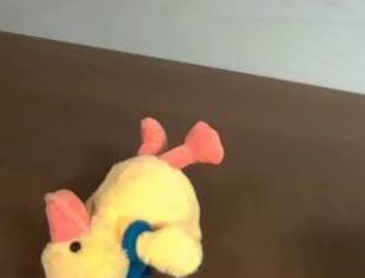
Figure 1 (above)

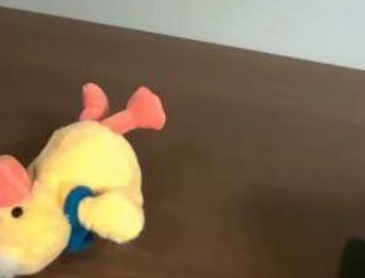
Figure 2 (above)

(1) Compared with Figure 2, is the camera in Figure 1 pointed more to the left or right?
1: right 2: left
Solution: 2
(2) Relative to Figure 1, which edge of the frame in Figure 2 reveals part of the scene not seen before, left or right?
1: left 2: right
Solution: 2
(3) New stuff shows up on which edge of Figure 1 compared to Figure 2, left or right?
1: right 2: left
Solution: 2
